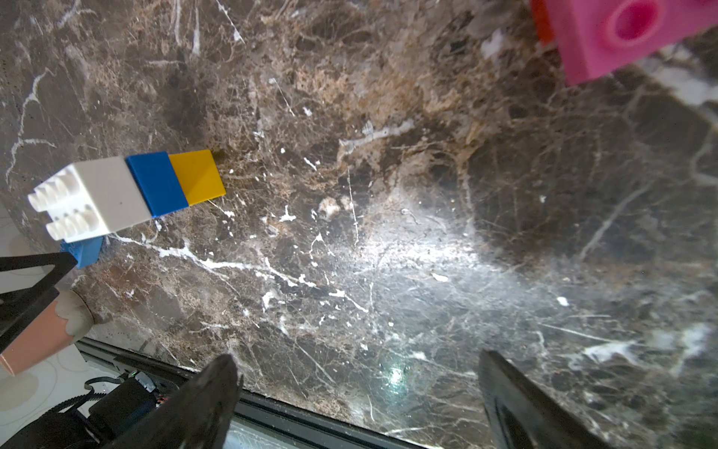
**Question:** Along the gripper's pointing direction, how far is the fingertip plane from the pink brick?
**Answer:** 0.009 m

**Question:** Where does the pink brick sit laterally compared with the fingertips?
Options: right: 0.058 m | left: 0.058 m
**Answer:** right: 0.058 m

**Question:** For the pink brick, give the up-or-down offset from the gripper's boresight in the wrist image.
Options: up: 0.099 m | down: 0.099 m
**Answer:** up: 0.099 m

